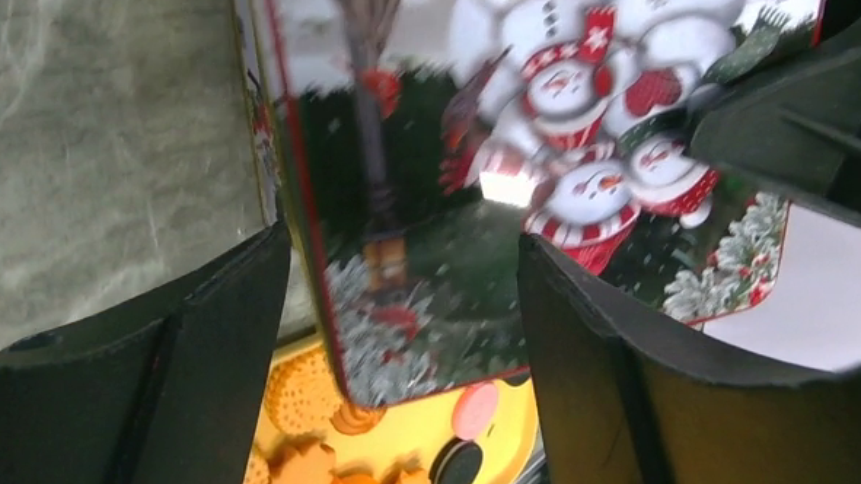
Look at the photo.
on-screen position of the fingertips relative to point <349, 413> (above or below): above
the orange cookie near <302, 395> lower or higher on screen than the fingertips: lower
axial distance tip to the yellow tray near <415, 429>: 1.0 inches
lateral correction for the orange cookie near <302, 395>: left by 2.1 inches
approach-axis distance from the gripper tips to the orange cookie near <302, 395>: 0.4 inches
